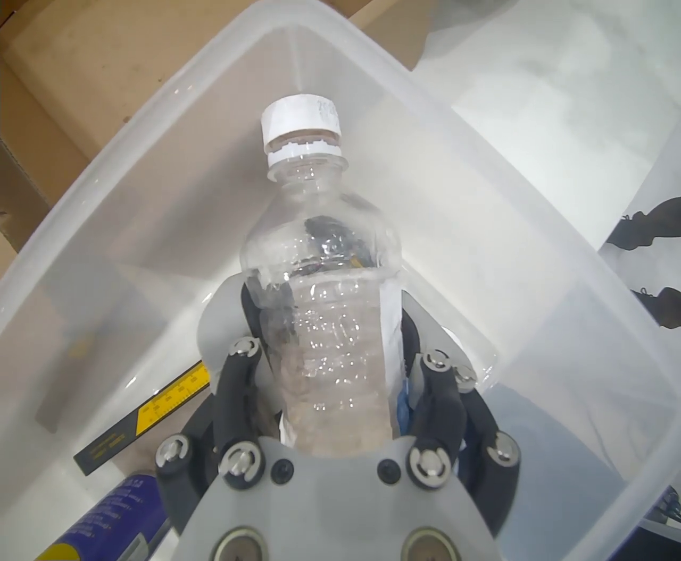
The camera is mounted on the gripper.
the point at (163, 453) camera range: 7.1 cm
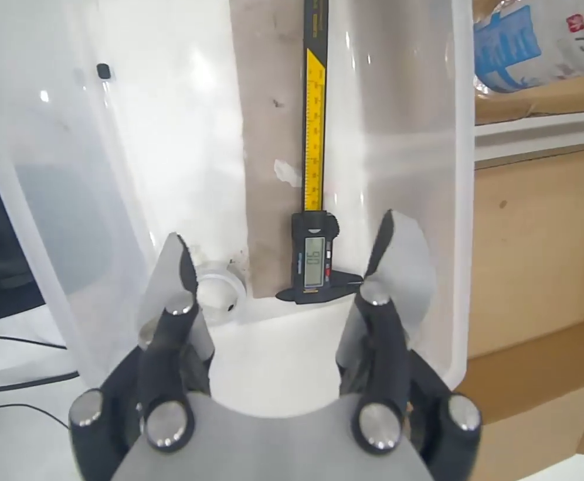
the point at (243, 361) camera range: 24.9 cm
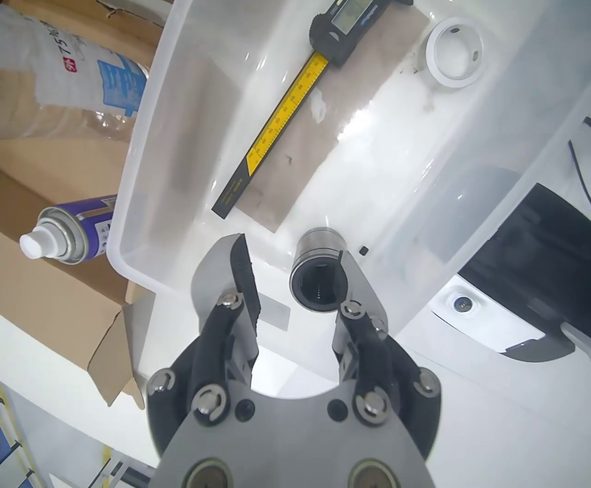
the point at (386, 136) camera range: 18.4 cm
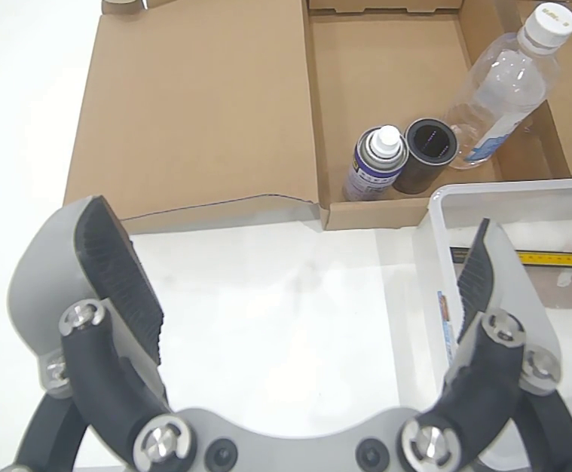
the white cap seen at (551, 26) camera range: 21.8 cm
